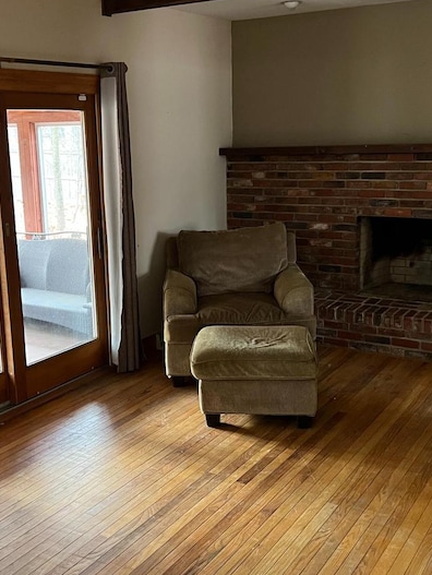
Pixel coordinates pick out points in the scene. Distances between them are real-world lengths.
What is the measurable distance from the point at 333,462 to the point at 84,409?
60.1 inches

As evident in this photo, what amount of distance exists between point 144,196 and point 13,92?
130 cm

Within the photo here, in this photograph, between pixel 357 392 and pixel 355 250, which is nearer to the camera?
pixel 357 392

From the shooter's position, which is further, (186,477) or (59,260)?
(59,260)

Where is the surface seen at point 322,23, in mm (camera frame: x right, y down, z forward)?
(812, -2018, 5316)

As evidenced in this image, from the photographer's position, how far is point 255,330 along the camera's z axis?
158 inches

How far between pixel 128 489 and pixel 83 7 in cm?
285

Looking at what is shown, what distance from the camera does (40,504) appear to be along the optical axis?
3101 millimetres

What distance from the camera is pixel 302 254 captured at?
5633 mm

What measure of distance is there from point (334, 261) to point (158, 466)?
8.65ft

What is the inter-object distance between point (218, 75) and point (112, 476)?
11.5 feet

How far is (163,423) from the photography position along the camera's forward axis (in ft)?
12.8

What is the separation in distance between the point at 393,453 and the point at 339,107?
114 inches

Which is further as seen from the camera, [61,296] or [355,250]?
[355,250]

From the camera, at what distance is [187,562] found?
2676mm

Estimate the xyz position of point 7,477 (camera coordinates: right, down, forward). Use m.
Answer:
(-1.00, 0.91, 3.35)

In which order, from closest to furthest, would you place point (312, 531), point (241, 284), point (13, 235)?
point (312, 531), point (13, 235), point (241, 284)

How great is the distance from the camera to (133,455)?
353 cm

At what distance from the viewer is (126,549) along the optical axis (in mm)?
2758

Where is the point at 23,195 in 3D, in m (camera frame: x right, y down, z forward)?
(-1.12, -0.53, 4.04)

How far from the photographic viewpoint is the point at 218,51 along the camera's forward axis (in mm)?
5590

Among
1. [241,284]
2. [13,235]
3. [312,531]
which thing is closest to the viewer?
[312,531]

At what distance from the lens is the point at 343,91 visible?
5.33 meters
